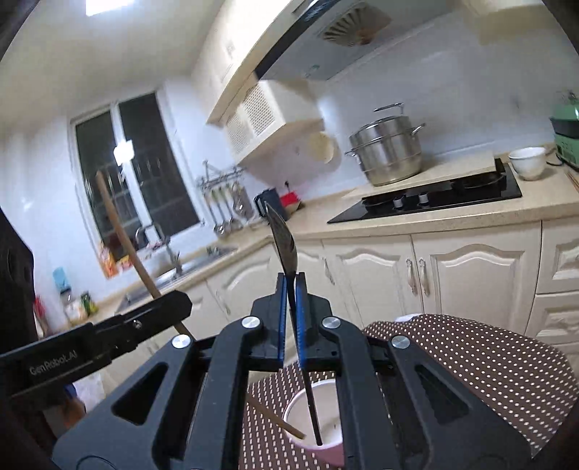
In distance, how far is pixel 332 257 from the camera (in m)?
0.906

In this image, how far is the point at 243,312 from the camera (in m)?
1.104

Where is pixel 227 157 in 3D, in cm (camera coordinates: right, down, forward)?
(-52.0, -54.3, 173.5)

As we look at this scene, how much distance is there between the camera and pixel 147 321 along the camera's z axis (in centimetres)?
8.6

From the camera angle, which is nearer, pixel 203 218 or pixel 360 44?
pixel 360 44

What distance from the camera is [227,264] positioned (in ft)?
3.598

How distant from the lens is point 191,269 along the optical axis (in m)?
1.167

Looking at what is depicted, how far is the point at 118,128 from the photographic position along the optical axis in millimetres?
1282

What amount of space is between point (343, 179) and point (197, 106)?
4.481 feet

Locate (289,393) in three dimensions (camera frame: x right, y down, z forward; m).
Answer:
(-0.003, 0.276, 0.283)

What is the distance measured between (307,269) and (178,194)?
118.2cm

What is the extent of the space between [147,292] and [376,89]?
167.4cm

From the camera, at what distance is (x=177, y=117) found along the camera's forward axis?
1.515 meters

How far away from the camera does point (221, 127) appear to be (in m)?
1.713

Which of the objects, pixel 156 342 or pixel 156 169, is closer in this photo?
pixel 156 342

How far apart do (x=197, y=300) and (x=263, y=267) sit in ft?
1.322
